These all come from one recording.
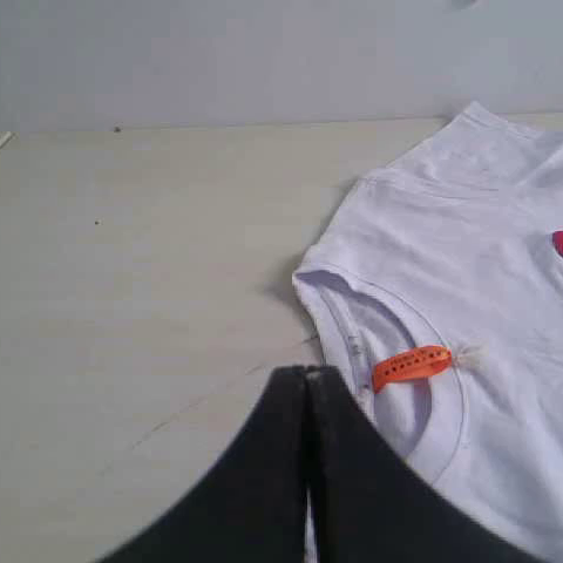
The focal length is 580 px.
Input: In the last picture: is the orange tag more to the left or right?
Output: right
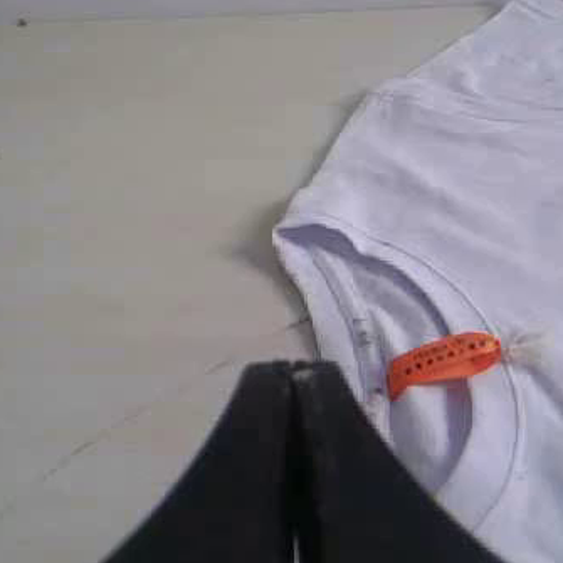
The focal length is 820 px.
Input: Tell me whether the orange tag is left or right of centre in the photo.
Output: right
